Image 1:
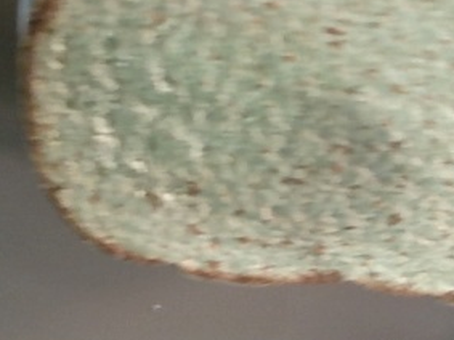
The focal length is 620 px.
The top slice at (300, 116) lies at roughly 6 inches from the camera.
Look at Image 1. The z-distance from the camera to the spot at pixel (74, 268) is 12 inches.
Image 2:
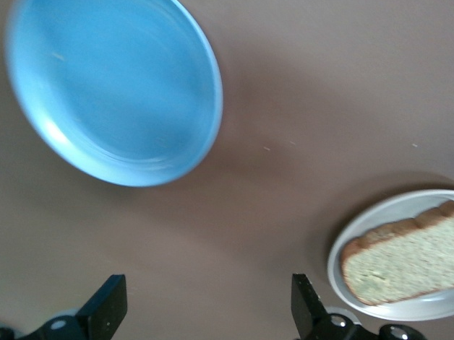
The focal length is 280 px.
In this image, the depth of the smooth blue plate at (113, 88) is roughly 11 inches.
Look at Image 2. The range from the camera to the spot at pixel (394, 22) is 9 inches.
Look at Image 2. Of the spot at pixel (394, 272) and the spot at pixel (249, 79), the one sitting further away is the spot at pixel (394, 272).
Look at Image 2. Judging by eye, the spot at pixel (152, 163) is 12 inches from the camera.
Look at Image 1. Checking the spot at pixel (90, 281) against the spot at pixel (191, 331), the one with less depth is the spot at pixel (90, 281).
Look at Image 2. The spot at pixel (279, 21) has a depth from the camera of 9 inches.
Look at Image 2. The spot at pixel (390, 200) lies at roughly 12 inches from the camera.
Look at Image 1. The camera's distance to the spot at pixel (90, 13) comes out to 5 inches.
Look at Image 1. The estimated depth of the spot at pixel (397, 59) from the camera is 5 inches.
